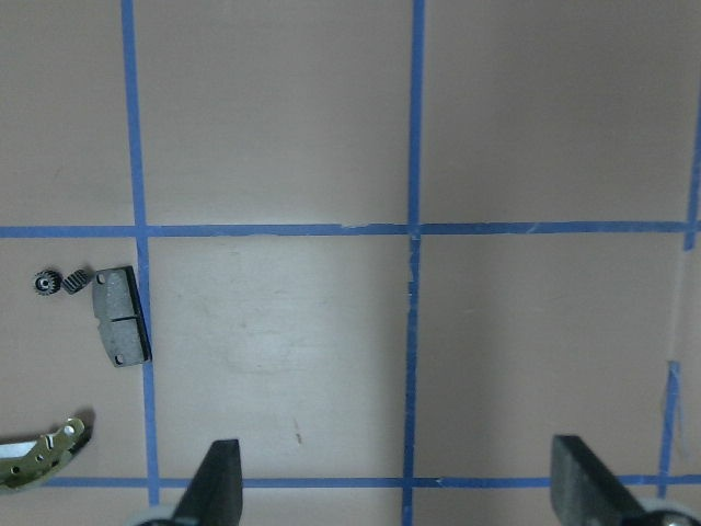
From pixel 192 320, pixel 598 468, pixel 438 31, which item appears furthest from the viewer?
pixel 192 320

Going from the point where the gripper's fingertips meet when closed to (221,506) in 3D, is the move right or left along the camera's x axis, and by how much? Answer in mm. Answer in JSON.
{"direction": "left", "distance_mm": 45}

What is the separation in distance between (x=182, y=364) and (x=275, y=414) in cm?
9.7

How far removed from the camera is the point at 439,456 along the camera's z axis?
0.476 m

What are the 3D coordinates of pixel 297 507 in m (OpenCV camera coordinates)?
(-0.053, 0.232, 0.484)

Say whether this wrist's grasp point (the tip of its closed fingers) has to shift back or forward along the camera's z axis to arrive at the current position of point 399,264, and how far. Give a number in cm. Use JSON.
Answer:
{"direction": "forward", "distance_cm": 29.0}

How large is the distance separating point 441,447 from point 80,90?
1.476ft

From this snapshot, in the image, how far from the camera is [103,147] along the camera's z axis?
437 millimetres

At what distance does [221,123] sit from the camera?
43.3cm

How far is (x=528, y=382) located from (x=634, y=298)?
0.121 meters

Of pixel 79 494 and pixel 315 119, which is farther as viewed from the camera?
pixel 79 494

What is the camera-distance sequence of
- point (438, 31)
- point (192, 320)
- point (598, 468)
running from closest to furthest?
point (598, 468)
point (438, 31)
point (192, 320)

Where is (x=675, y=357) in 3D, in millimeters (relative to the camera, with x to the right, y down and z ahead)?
(294, 85, 462)

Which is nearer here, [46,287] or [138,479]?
[46,287]

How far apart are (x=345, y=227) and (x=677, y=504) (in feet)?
1.351

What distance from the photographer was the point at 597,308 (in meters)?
0.456

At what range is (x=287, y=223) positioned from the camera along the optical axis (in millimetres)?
445

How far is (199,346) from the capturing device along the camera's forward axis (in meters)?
0.462

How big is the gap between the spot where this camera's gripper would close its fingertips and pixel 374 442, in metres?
0.332

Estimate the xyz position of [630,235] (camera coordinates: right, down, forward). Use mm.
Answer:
(243, -26, 446)

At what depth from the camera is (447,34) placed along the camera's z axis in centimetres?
42.2

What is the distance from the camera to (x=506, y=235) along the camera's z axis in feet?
1.464

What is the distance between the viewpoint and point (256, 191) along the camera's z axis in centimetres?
44.1

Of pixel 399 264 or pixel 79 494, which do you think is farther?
pixel 79 494

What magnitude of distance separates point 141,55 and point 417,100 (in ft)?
0.770

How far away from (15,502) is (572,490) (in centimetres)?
54.7

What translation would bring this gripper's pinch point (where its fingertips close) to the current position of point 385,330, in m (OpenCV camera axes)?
(0.016, 0.002, 0.299)
